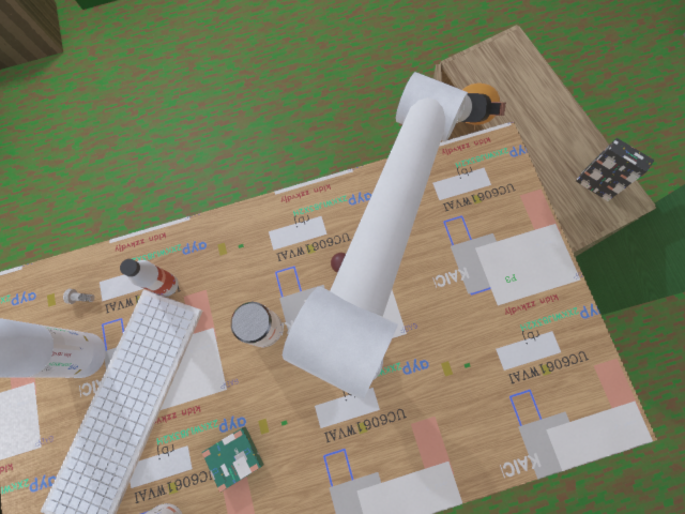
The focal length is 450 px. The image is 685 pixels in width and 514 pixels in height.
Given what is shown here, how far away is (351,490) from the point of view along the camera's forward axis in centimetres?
82.8

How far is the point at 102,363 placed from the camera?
916mm

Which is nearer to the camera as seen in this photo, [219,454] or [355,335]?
[355,335]

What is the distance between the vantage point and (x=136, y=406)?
87.5 cm

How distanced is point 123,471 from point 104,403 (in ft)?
0.433

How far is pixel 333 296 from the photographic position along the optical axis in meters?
0.381

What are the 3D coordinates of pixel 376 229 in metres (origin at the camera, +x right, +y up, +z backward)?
(0.033, 0.026, -0.436)

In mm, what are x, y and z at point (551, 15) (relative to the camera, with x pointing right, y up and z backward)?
(979, 1127, -2100)

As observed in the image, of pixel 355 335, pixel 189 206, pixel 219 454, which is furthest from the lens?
pixel 189 206

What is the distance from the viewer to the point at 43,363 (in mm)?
758

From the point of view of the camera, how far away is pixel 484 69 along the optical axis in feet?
4.143

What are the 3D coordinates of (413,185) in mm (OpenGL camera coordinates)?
(77, 76, -485)

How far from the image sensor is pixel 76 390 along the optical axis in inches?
35.71

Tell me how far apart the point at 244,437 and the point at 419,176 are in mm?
601

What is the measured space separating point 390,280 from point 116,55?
7.590 ft

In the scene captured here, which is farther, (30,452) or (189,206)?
(189,206)

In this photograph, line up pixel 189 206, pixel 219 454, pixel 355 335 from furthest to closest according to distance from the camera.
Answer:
pixel 189 206 → pixel 219 454 → pixel 355 335

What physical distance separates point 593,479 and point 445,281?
1.208m

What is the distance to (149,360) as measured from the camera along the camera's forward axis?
89.6 cm

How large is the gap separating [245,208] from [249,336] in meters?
0.309

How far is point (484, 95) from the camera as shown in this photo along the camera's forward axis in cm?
70.8

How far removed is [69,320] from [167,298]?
0.211 m
